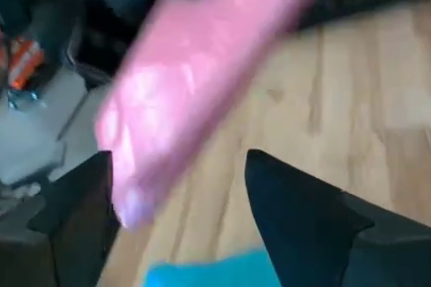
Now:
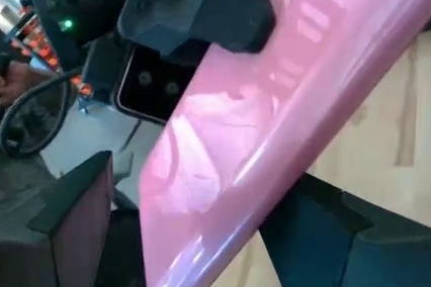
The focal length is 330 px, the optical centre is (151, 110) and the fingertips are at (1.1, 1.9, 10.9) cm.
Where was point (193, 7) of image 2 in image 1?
out of view
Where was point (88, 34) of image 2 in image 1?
out of view
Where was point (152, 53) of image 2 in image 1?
[103, 11]
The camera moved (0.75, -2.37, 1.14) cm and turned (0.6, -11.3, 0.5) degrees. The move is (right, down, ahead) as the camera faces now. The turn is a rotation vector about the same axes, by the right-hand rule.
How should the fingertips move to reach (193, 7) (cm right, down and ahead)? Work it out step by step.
In image 1: out of view, so can't triangulate
Estimated depth: about 11.2 cm
Right of the camera = (x - centre x) * depth / focal length = (193 - 151) * 11.2 / 330 = 1.4 cm
Down from the camera = (y - centre y) * depth / focal length = (7 - 110) * 11.2 / 330 = -3.5 cm
From the fingertips = (right, down, depth) - fingertips = (1.4, -3.5, 11.2) - (1.1, 1.9, 10.9) = (0.3, -5.4, 0.3) cm
Would closing now pinch that exact spot? no
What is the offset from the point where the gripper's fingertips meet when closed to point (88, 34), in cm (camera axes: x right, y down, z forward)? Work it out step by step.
In image 1: out of view, so can't triangulate
Estimated depth: about 23.5 cm
Right of the camera = (x - centre x) * depth / focal length = (88 - 151) * 23.5 / 330 = -4.5 cm
Down from the camera = (y - centre y) * depth / focal length = (34 - 110) * 23.5 / 330 = -5.4 cm
From the fingertips = (right, down, depth) - fingertips = (-4.5, -5.4, 23.5) - (1.1, 1.9, 10.9) = (-5.6, -7.3, 12.6) cm
Would closing now pinch that exact spot? no
